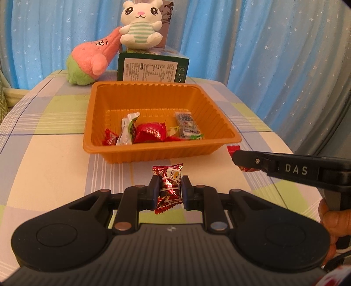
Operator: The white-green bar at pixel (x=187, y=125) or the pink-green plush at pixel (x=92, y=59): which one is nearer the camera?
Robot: The white-green bar
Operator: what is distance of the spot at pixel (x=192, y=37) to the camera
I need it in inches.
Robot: 27.4 inches
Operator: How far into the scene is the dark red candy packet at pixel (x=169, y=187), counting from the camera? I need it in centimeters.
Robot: 14.5 centimeters
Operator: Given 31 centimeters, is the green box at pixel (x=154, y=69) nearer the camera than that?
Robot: No
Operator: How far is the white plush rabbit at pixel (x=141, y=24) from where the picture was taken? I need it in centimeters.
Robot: 37.1 centimeters
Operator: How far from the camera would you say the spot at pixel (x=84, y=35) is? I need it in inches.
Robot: 24.2 inches
